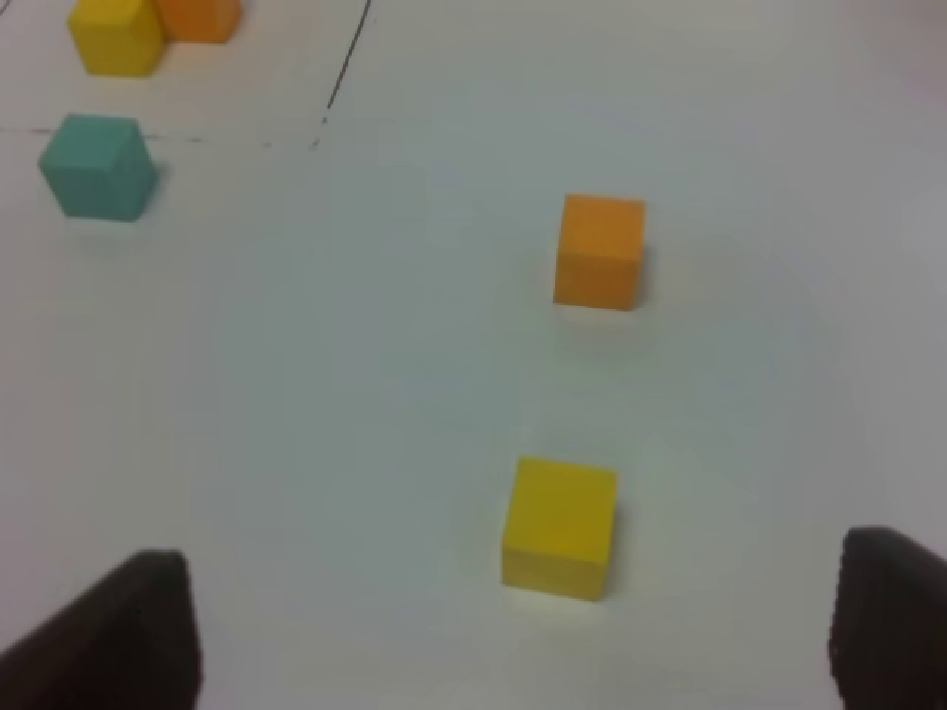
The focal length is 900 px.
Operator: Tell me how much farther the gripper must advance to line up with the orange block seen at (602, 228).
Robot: 33.6 cm.
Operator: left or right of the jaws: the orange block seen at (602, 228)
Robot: Right.
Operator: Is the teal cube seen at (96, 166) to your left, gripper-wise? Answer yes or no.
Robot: Yes.
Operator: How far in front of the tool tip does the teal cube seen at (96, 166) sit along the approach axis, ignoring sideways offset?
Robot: 39.1 cm.
